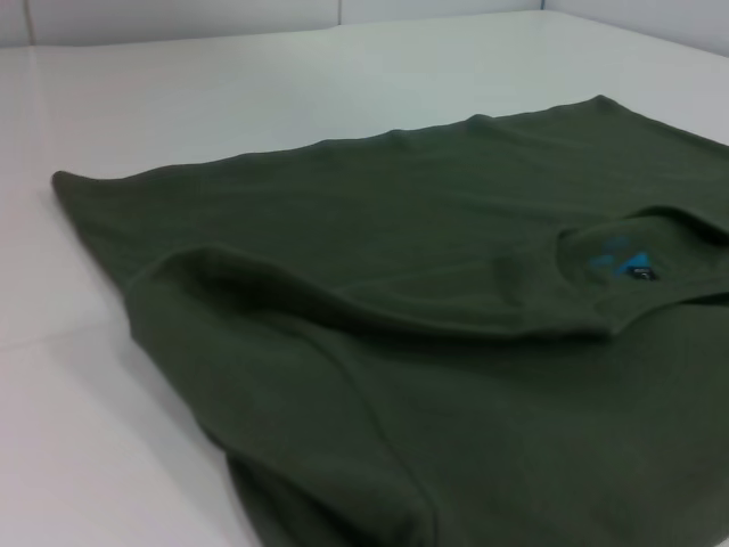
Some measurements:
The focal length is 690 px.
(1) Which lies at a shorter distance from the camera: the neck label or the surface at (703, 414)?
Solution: The surface at (703, 414).
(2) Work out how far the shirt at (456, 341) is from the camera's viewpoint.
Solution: ~33.6 cm.
